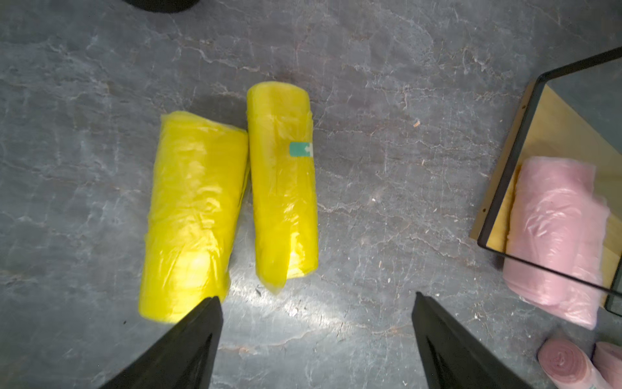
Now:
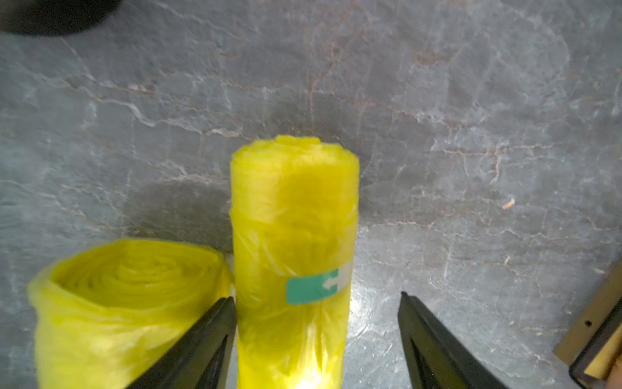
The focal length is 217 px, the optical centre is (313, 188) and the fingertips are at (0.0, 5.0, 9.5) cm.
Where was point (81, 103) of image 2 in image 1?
[173, 47]
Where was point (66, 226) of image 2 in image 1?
[154, 118]
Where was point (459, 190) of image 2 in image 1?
[385, 113]
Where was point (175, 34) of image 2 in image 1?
[226, 16]
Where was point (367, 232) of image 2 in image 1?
[333, 135]
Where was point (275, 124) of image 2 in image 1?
[277, 66]
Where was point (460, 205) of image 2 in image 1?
[387, 122]
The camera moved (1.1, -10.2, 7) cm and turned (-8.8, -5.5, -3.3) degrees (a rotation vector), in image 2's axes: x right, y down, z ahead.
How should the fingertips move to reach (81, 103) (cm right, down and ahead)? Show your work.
Same point in image 1: (173, 47)
Lens distortion: small
Corrected for the turn = (173, 47) rotated by (8.8, 5.5, 3.3) degrees = (196, -4)
Disparity in x = 196 - 81 = 115 px
Pixels from centre = 196 - 313 = -117 px
Depth = (focal length * move right - pixels from centre * move ahead) / disparity = (217 * 1.1 - (-117) * 7) / 115 = (238.7 - (-819)) / 115 = 1057.7 / 115 = 9.2 cm
Right of the camera ~ -9.9 cm
Down from the camera ~ -3.4 cm
Offset = (right, down, depth) - fingertips = (-9.9, -3.4, 9.2) - (0.0, 5.0, 9.5) = (-9.9, -8.4, -0.3) cm
Between the fingers? no
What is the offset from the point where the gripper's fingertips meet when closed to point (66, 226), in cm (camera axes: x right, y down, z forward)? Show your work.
Same point in image 1: (154, 118)
Lens distortion: small
Corrected for the turn = (154, 118) rotated by (8.8, 5.5, 3.3) degrees = (180, 76)
Disparity in y = 76 - 226 = -150 px
Pixels from centre = 76 - 188 = -112 px
Depth = (focal length * move down - pixels from centre * move ahead) / disparity = (217 * (-10.2) - (-112) * 7) / (-150) = (-2213.4 - (-784)) / (-150) = -1429.4 / (-150) = 9.5 cm
Right of the camera = (x - centre x) * depth / focal length = (66 - 313) * 9.5 / 217 = -10.8 cm
Down from the camera = (y - centre y) * depth / focal length = (226 - 188) * 9.5 / 217 = 1.7 cm
Offset = (right, down, depth) - fingertips = (-10.8, 1.7, 9.5) - (0.0, 5.0, 9.5) = (-10.8, -3.3, 0.0) cm
Between the fingers? no
